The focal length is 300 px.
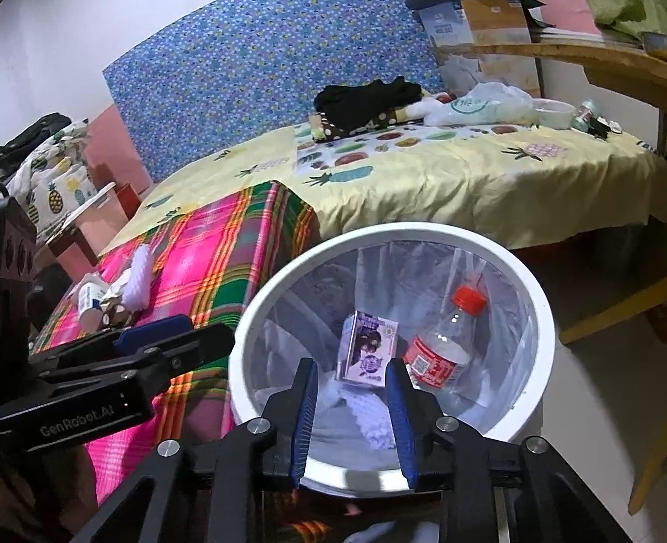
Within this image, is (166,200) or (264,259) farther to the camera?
(166,200)

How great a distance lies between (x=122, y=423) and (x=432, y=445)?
10.4 cm

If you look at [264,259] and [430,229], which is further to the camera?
[264,259]

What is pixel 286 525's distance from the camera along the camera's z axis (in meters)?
0.166

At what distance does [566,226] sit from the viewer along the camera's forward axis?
0.536 metres

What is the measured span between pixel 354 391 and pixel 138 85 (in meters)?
1.751

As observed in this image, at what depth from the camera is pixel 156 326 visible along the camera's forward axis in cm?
17.3

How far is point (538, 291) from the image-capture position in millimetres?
180

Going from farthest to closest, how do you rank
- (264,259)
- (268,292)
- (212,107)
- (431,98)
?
(212,107) > (431,98) > (264,259) > (268,292)

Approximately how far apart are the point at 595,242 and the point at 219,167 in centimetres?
152.5

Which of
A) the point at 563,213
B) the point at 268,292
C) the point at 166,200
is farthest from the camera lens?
the point at 166,200

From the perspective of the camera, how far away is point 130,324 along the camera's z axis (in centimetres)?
29.8

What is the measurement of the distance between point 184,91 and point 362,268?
4.886 feet

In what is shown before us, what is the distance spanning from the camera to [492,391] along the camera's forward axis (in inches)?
10.28

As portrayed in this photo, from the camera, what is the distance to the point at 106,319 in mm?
296

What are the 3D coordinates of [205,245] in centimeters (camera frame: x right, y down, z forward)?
(-18.5, -4.0, 40.9)

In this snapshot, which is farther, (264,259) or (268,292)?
(264,259)

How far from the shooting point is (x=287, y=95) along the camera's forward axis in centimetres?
126.2

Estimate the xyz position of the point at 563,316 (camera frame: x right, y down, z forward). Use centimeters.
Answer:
(64.4, 11.4, 66.0)

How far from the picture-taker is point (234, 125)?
1.335m

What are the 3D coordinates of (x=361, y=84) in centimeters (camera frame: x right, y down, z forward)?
(12.2, -89.5, 123.4)

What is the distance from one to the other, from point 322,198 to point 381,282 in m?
0.338

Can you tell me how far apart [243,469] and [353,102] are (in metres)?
1.137
